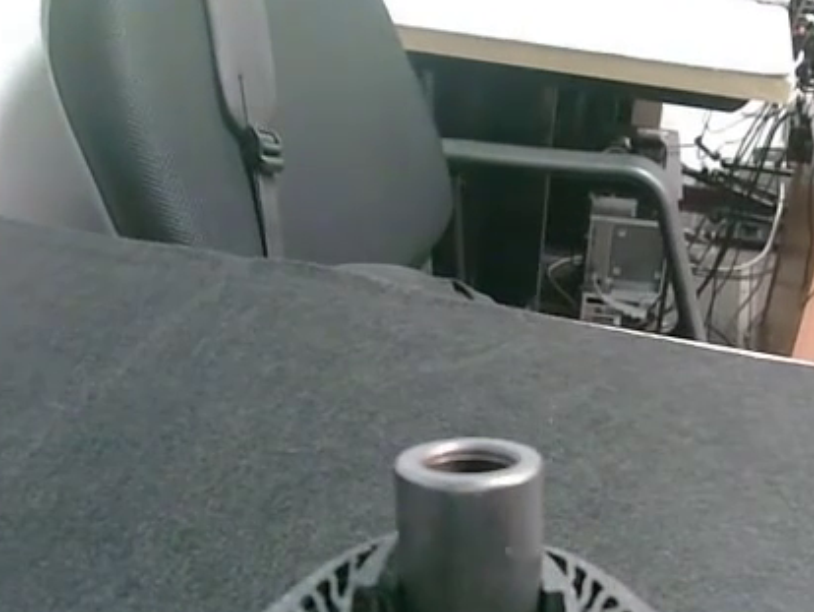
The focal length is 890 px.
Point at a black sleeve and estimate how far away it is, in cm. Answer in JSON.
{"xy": [466, 532], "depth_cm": 11.1}
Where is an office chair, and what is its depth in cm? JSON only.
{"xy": [356, 117], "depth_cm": 66.7}
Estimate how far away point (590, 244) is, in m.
1.176
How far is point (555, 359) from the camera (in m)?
0.378
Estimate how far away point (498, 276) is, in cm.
93.7
